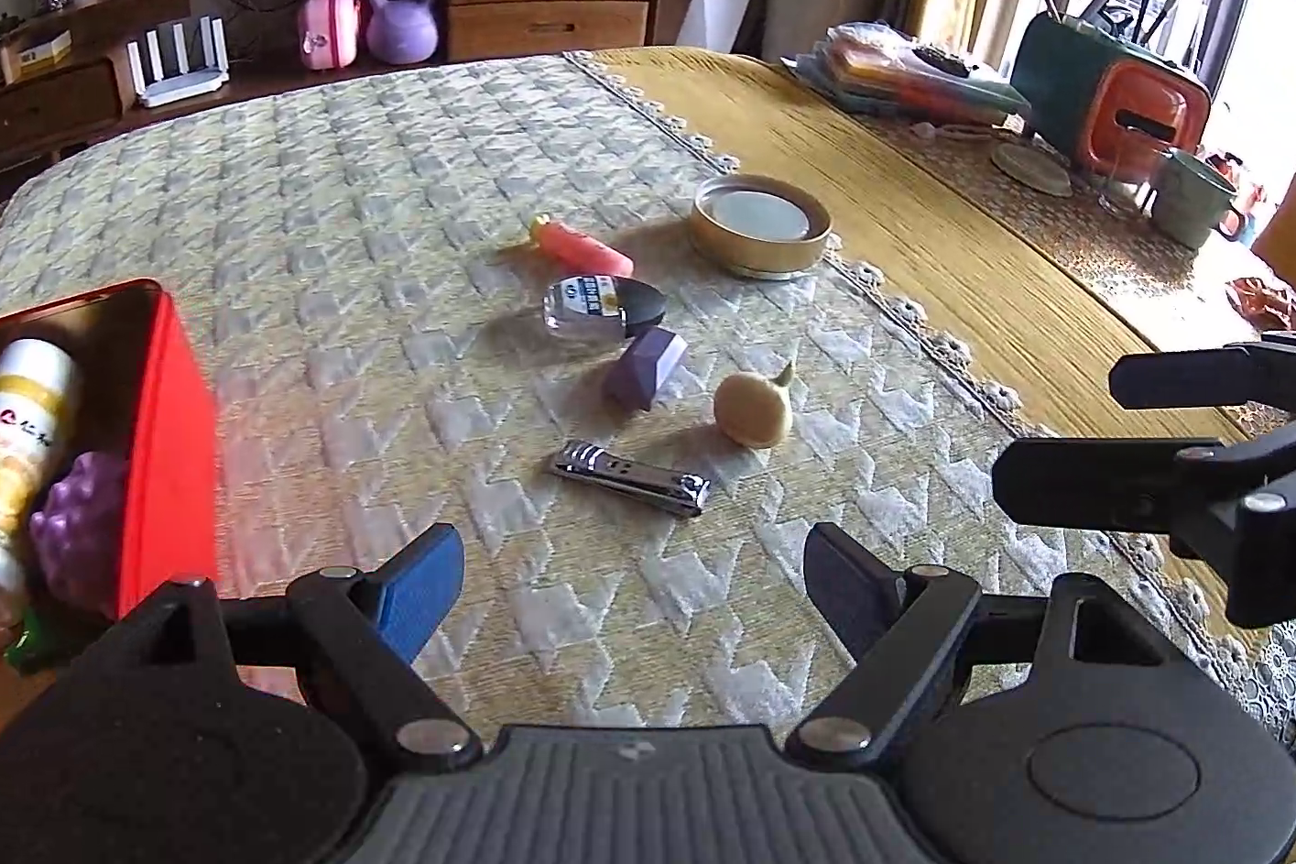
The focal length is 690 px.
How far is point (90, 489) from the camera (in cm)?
14.7
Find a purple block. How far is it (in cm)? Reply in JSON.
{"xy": [634, 382], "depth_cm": 26.3}
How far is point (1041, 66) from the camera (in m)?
0.548
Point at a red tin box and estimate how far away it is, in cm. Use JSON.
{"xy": [146, 407], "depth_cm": 16.4}
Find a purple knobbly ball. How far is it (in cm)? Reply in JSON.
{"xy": [80, 527], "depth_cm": 14.1}
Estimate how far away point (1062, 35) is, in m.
0.510
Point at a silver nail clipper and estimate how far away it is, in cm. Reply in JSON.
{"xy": [680, 494], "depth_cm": 23.1}
